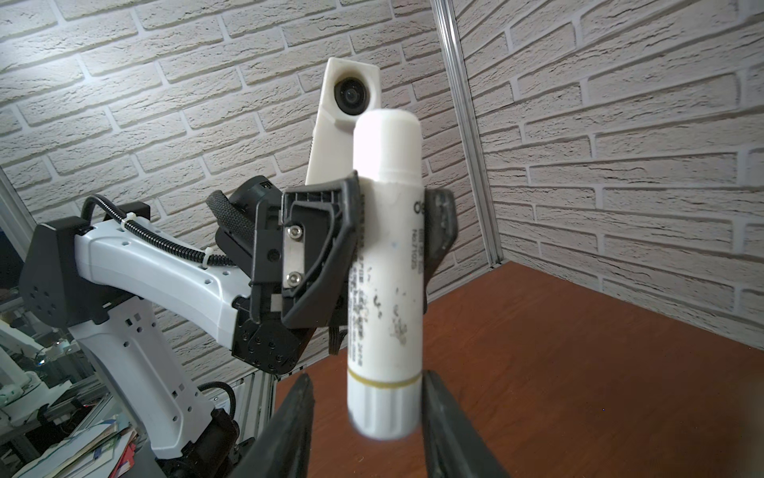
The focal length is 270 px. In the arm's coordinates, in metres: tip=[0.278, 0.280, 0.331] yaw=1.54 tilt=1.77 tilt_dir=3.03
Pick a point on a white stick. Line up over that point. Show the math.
White stick: at (386, 281)
Spot straight below the gripper: (362, 386)
Error right in the image ≈ 0.020 m
Error up in the image ≈ -0.005 m, ignoring height (the point only appears above the landing spot because of the viewpoint)
Image right, in the arm's axes = (cos(yaw), sin(yaw)) = (cos(1.54), sin(1.54)) = (0.031, 1.000)
Image up, in the arm's axes = (-sin(yaw), cos(yaw)) = (-1.000, 0.031)
Move = error right × image right + error up × image up = 0.020 × (0.031, 1.000) + (-0.005) × (-1.000, 0.031) = (0.006, 0.020) m
Goal = tip + move = (0.278, 0.280) + (0.006, 0.020) = (0.284, 0.300) m
Length of the move = √(0.006² + 0.020²) = 0.021 m
Lined up before moving (within 0.02 m)? 0.021 ≥ 0.02, so no
